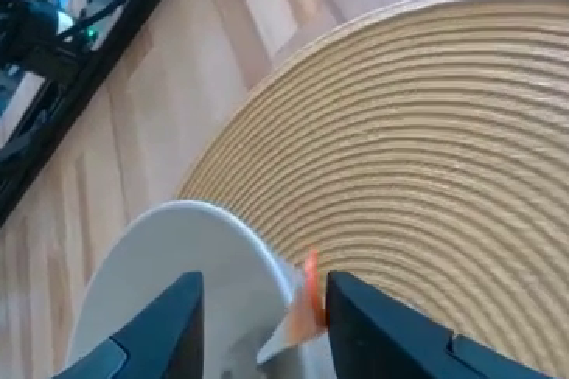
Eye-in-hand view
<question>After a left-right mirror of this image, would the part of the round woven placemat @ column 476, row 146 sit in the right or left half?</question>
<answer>left</answer>
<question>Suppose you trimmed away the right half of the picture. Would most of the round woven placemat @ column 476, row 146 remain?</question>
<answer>no</answer>
